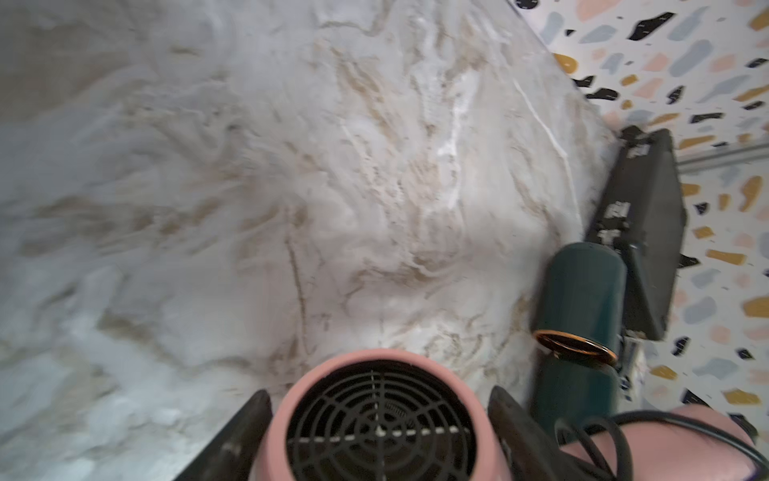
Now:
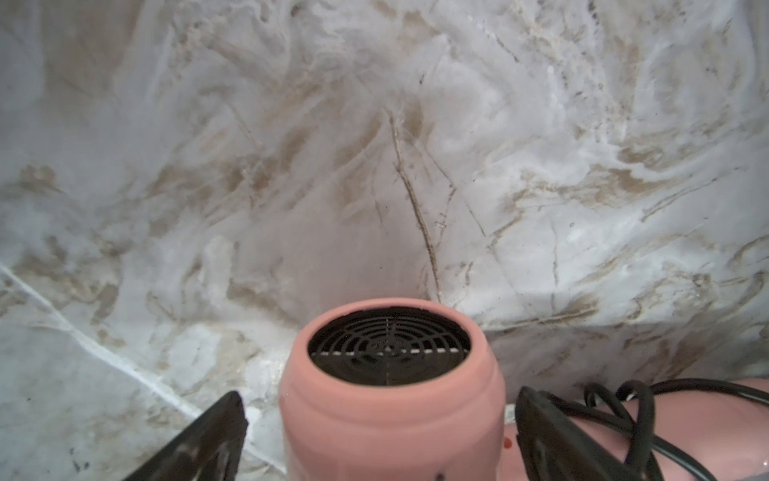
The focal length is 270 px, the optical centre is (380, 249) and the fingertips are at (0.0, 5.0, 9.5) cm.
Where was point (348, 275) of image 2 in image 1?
[233, 315]
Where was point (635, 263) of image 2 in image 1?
[423, 324]
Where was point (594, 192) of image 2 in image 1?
[402, 278]
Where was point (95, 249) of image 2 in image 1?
out of view
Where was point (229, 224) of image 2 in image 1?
[124, 257]
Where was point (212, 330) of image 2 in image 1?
[61, 363]
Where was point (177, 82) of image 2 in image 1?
[112, 138]
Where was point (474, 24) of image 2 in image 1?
[342, 172]
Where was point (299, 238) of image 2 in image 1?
[194, 279]
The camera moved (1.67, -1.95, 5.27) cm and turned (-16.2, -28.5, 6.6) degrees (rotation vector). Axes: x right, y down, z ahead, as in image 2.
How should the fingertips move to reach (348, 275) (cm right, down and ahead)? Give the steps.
Same point in image 1: (233, 315)
Lens distortion: small
With the camera's turn undone = (233, 315) rotated by (16.2, 28.5, -6.6) degrees = (385, 240)
Shift in x = 385 - 348 = 37 px
Pixels from centre = 385 - 380 = 5 px
Depth = (focal length * move right - pixels from centre * move ahead) / shift = (270 * 1.67 - 5 * 5.27) / 37 = (450.9 - 26.35) / 37 = 424.55 / 37 = 11.5 cm
Right of the camera = (x - centre x) * depth / focal length = (348 - 380) * 11.5 / 270 = -1.4 cm
Down from the camera = (y - centre y) * depth / focal length = (275 - 249) * 11.5 / 270 = 1.1 cm
From the fingertips = (right, down, depth) - fingertips = (-1.4, 1.1, 11.5) - (0.0, 5.0, 9.5) = (-1.4, -3.9, 2.0) cm
Between the fingers? no
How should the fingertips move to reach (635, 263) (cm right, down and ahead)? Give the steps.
Same point in image 1: (423, 324)
Lens distortion: small
With the camera's turn undone = (423, 324) rotated by (16.2, 28.5, -6.6) degrees = (589, 237)
Shift in x = 589 - 635 = -46 px
Pixels from centre = 589 - 380 = 209 px
Depth = (focal length * move right - pixels from centre * move ahead) / shift = (270 * 1.67 - 209 * 5.27) / (-46) = (450.9 - 1101.43) / (-46) = -650.53 / (-46) = 14.1 cm
Right of the camera = (x - centre x) * depth / focal length = (635 - 380) * 14.1 / 270 = 13.3 cm
Down from the camera = (y - centre y) * depth / focal length = (263 - 249) * 14.1 / 270 = 0.7 cm
From the fingertips = (right, down, depth) - fingertips = (13.3, 0.7, 14.1) - (0.0, 5.0, 9.5) = (13.3, -4.3, 4.6) cm
Between the fingers? no
